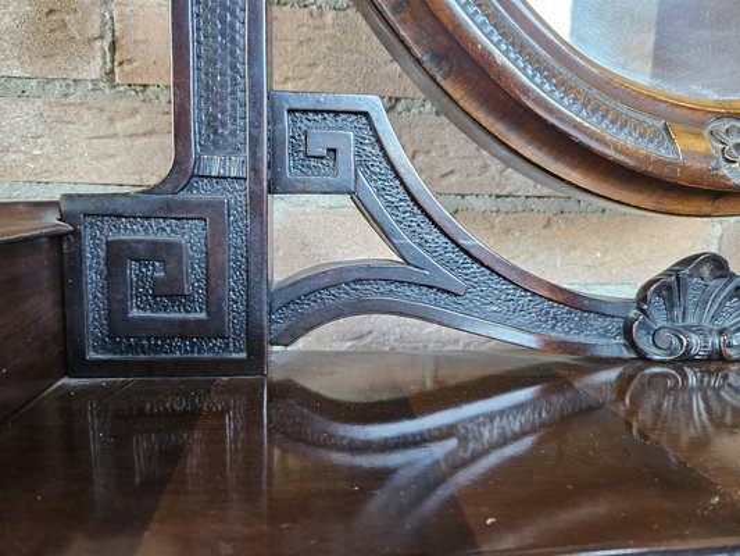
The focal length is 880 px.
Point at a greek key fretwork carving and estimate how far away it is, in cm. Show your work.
Position in the image: (160, 287)
Edges: (106, 250), (217, 337)
Apparent size = √((217 - 106)² + (337 - 250)²) = 141 px
Physical size ≈ 8.5 cm
Depth = focal length × physical size / apparent size = 880 × 8.5 / 141 = 53.0 cm
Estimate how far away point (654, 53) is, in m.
0.592
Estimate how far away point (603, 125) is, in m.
0.559
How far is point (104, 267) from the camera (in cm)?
53.1
